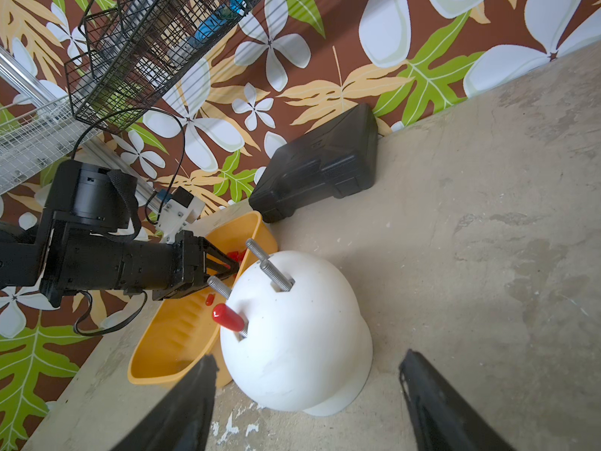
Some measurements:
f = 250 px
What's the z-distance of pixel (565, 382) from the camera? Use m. Roughly 0.150 metres.
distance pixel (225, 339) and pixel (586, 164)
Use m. I'd say 0.349 metres.
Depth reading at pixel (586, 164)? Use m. 0.226 metres or so.
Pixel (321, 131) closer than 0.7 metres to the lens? yep
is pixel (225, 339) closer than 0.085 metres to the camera nope
